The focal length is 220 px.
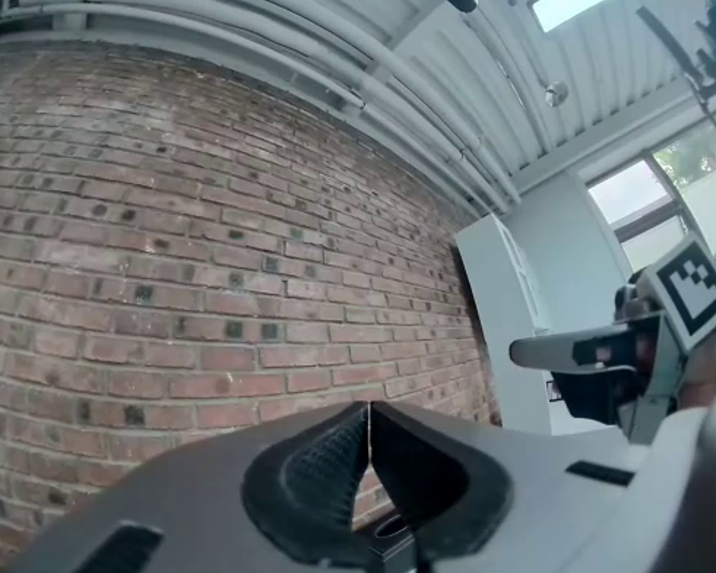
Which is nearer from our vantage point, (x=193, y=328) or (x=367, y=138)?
(x=193, y=328)

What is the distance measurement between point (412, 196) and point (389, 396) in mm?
1080

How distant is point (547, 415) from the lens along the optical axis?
27.33 inches

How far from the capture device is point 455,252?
1289 mm

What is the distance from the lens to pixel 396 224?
3.247 feet

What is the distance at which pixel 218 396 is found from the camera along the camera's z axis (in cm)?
37.1

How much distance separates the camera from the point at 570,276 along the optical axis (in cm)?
144.9

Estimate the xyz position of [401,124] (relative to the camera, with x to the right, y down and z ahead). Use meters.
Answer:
(0.261, -1.009, 1.179)

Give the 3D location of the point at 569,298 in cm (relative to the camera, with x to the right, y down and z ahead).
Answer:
(180.5, 9.9, 143.4)

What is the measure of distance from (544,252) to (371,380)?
80.87 inches

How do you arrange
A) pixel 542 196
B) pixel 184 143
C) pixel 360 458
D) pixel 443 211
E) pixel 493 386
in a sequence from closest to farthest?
pixel 360 458 → pixel 184 143 → pixel 493 386 → pixel 443 211 → pixel 542 196

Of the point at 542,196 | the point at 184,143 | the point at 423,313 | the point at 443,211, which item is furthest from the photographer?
the point at 542,196

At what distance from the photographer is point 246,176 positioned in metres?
0.59

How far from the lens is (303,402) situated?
469 millimetres

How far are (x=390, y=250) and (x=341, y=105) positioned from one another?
1001 mm

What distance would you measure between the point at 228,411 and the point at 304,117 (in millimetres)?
1185

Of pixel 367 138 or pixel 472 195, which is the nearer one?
pixel 367 138

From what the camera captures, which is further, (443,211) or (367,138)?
(443,211)

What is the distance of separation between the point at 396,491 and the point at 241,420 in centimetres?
43.3

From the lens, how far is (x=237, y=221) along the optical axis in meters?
0.53

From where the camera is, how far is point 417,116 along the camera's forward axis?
1.06 m

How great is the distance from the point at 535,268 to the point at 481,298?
118.8 cm

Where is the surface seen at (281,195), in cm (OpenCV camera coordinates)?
(-24.4, -29.0, 65.1)
